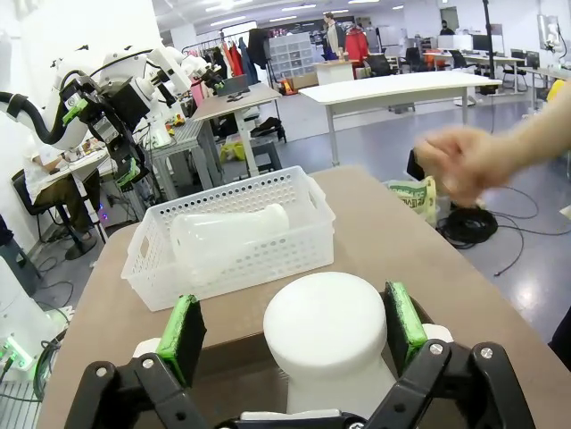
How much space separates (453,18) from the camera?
4.457 meters

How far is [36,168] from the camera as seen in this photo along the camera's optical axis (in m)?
2.036

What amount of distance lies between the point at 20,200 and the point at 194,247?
3396mm

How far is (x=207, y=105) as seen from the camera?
2320 millimetres

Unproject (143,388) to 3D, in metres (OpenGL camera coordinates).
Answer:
(-0.044, -0.051, -0.084)

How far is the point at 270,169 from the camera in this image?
287.9 centimetres

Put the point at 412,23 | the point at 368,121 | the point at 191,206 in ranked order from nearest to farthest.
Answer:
the point at 191,206 < the point at 368,121 < the point at 412,23

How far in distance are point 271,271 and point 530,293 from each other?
1.483 meters

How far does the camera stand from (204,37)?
195.00 inches

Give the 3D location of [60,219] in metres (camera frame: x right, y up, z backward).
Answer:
(-2.519, 0.032, -2.994)

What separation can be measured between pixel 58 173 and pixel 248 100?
4.852ft

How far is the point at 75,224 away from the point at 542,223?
11.594ft

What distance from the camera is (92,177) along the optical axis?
2145 mm

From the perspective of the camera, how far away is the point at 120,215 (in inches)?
108.65

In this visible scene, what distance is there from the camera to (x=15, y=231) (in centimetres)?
240.7

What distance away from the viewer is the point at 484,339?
0.895 ft

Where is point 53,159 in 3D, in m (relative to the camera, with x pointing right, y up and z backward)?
(-1.788, 0.482, -2.007)

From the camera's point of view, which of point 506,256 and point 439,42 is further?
point 439,42

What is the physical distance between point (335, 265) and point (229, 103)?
1.941 meters

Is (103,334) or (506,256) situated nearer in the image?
(103,334)

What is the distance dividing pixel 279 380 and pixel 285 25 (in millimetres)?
6081

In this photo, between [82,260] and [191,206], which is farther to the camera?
[82,260]

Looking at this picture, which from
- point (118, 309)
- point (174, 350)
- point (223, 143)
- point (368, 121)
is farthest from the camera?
point (368, 121)
